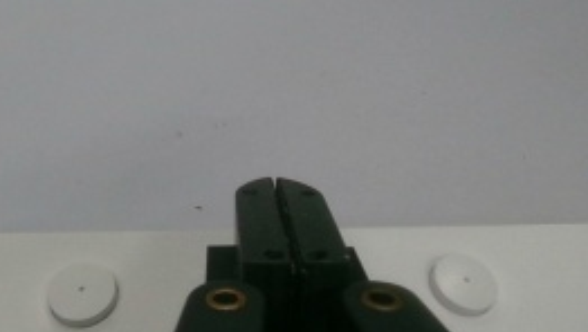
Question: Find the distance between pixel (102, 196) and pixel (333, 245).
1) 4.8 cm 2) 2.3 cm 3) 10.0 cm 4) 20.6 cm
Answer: 3

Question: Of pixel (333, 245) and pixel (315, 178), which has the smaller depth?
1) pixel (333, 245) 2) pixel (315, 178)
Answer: 1

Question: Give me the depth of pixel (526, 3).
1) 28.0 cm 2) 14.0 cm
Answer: 1

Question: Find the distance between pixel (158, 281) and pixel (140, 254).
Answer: 0.8 cm

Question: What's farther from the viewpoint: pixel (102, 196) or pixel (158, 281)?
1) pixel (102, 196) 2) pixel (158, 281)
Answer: 1

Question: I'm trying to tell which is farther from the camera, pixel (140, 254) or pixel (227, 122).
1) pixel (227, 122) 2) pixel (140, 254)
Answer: 1

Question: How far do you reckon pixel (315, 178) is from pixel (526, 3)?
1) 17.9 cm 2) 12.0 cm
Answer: 1

